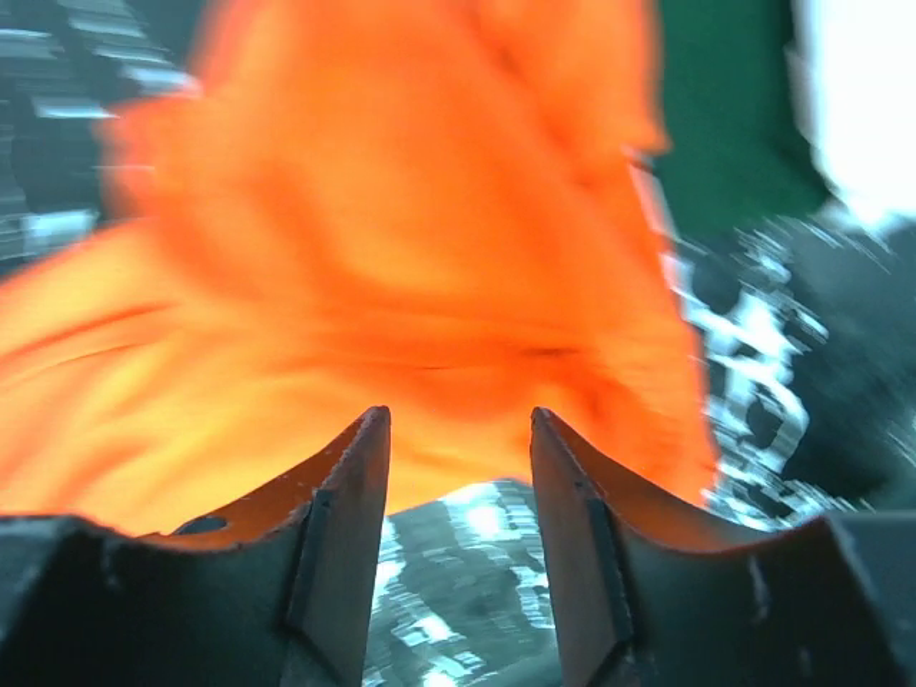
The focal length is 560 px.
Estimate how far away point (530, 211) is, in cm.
21.1
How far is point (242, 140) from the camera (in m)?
0.21
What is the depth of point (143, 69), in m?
0.21
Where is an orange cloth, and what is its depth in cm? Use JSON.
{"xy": [390, 211], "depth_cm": 21.6}
